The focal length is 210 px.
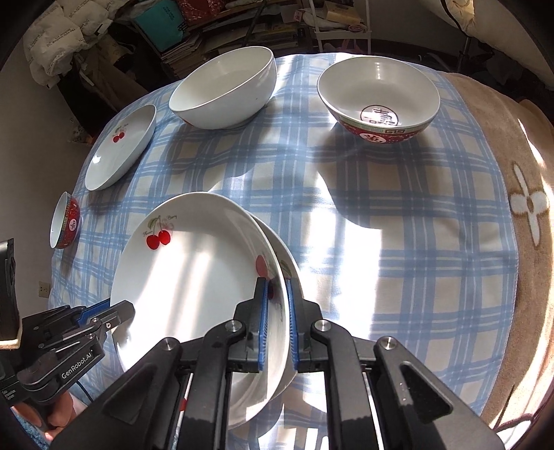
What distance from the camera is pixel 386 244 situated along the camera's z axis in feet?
0.502

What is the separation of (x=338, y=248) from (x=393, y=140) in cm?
10.1

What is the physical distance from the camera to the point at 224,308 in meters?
0.141

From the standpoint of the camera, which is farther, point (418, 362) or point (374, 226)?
point (374, 226)

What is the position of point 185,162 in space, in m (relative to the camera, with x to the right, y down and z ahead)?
(-0.110, -0.081, 0.235)

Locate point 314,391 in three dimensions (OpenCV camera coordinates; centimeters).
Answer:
(3.1, 13.1, 13.4)

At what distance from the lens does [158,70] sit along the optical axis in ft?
2.454

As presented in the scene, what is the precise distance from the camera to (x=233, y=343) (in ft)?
0.235

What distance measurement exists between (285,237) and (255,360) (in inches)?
4.76

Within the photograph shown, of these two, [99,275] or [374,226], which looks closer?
[374,226]

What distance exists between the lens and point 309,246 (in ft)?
0.560

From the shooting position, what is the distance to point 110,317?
0.440 feet

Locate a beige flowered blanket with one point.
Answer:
(519, 194)

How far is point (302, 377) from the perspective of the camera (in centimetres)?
14.0

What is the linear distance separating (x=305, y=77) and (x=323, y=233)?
0.211m

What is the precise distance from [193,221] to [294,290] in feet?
0.357

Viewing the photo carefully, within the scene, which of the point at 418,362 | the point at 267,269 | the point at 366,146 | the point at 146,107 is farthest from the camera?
the point at 146,107

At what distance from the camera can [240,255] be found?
0.146 meters
